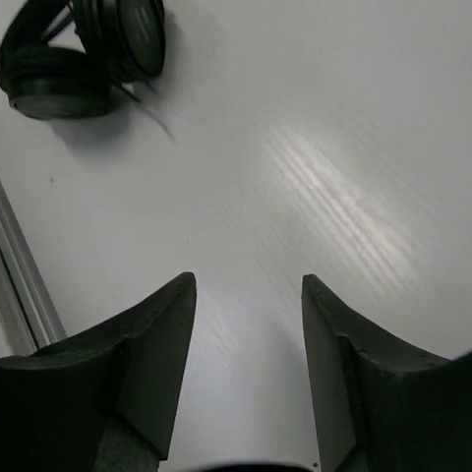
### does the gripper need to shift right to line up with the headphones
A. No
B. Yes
A.

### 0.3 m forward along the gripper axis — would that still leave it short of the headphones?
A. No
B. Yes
A.

